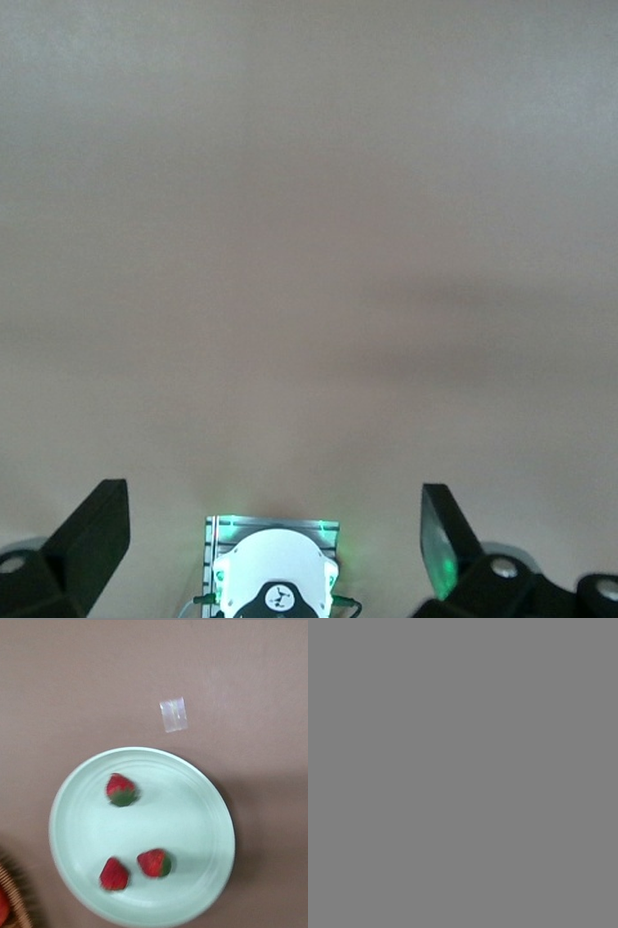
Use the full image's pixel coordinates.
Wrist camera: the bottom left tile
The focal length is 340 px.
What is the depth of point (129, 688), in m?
0.338
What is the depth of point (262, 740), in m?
0.329
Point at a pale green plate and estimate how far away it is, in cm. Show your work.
Position in the image: (183, 798)
Edges: (74, 770), (210, 906)
Size in pixels = √((210 − 74)² + (906 − 770)²) = 192 px
Physical size ≈ 20.0 cm
Depth = focal length × physical size / size in pixels = 340 × 20.0 / 192 = 35.4 cm
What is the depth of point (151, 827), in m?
0.368
